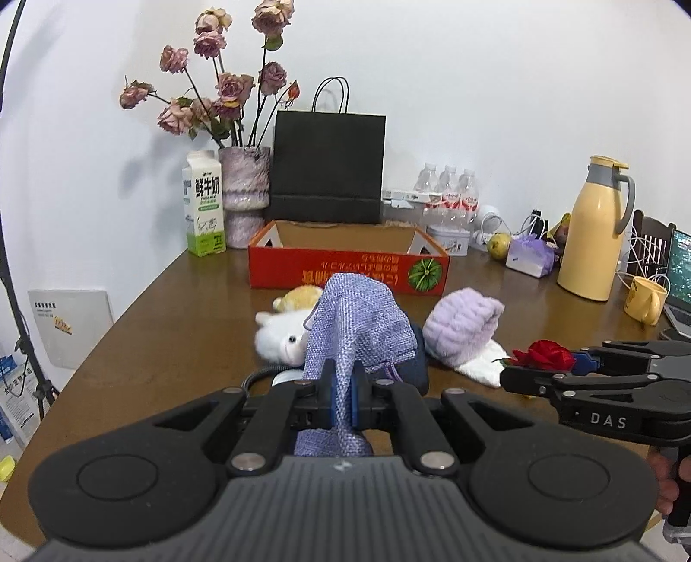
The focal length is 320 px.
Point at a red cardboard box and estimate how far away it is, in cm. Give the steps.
Position in the image: (289, 254)
Opposite edges: (249, 253), (448, 261)
Apparent size = √((448 - 249)² + (261 - 253)²) = 199 px
True size ≈ 32.1 cm
Distance = focal length · true size / apparent size = 320 · 32.1 / 199 = 51.6 cm
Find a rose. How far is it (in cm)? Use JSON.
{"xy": [272, 78], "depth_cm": 53.1}
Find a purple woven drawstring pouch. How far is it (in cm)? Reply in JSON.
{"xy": [358, 323], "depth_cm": 16.2}
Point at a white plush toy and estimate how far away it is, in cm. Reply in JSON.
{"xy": [281, 338], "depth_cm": 29.7}
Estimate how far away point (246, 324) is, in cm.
40.8
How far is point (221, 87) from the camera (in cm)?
50.3
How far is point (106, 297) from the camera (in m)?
0.820
